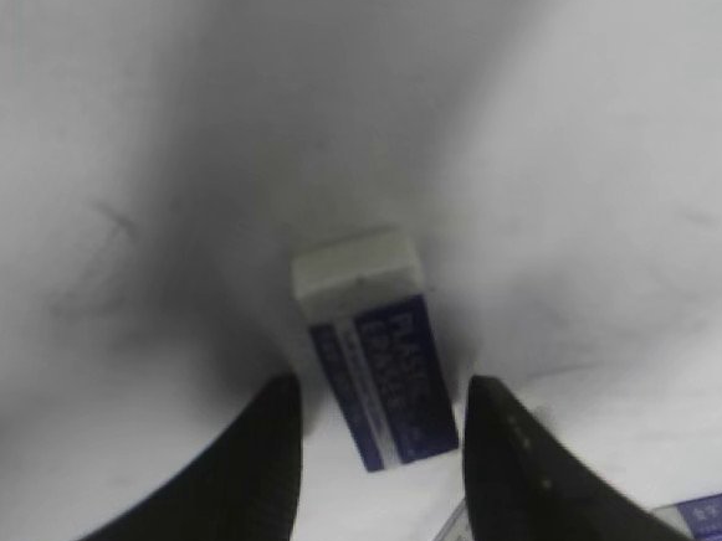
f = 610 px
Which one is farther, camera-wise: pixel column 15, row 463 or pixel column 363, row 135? pixel column 15, row 463
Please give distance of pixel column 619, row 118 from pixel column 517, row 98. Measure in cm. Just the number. 1.8
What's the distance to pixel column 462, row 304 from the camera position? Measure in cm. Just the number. 11.5
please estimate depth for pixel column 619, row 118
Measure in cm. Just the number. 9.6
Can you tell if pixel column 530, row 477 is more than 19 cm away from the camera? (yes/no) No
